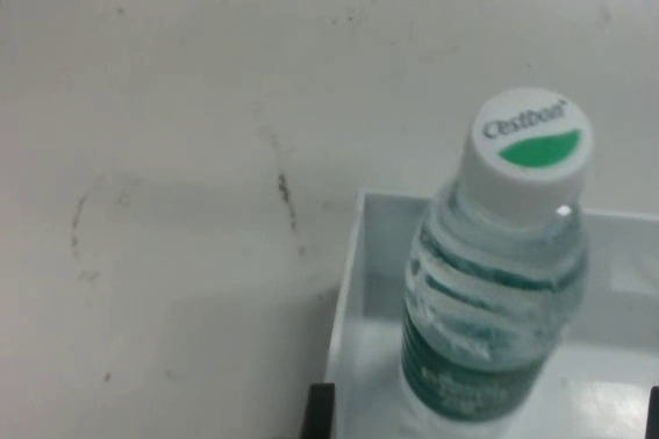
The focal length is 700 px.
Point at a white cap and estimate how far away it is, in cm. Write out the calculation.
Position in the image: (530, 138)
Opposite edges: (510, 219), (543, 89)
Span in pixels = sqrt((543 - 510)**2 + (219 - 89)**2) = 134 px
Physical span ~ 3.9 cm
Distance = focal length * physical span / span in pixels = 700 * 3.9 / 134 = 20.4 cm
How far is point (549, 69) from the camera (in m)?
0.44
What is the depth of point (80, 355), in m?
0.36
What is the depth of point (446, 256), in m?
0.24
